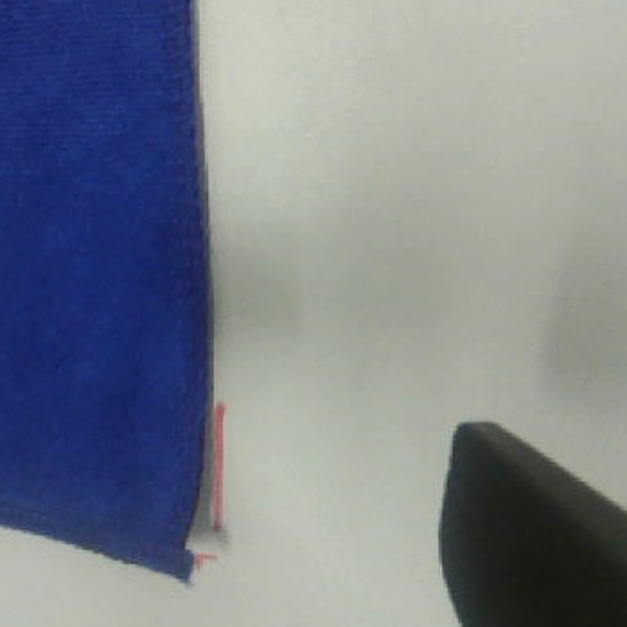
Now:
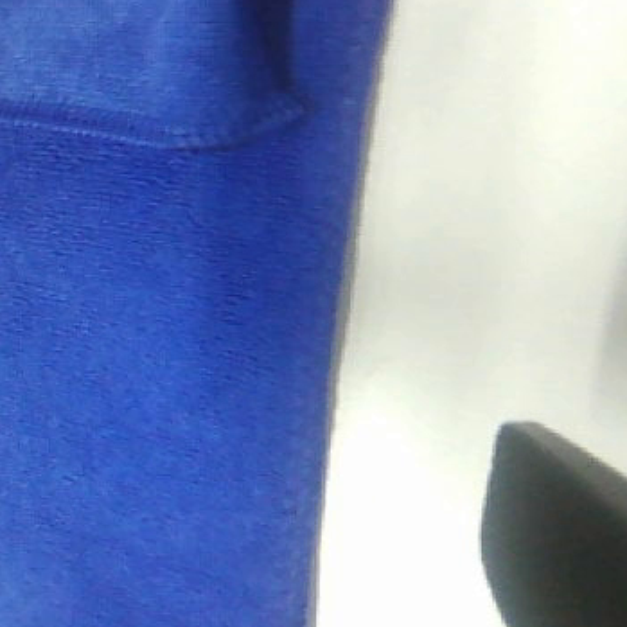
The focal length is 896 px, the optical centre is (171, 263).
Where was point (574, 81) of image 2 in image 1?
out of view
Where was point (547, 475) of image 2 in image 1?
on the gripper
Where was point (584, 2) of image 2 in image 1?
out of view
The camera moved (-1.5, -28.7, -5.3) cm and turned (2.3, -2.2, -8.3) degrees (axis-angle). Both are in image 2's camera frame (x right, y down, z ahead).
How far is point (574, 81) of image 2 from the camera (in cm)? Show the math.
Same point in image 1: out of view, so can't triangulate
Depth ≈ 14.6 cm
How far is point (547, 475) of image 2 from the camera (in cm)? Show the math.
Same point in image 1: it moves with the camera, so can't triangulate
Depth ≈ 10.3 cm
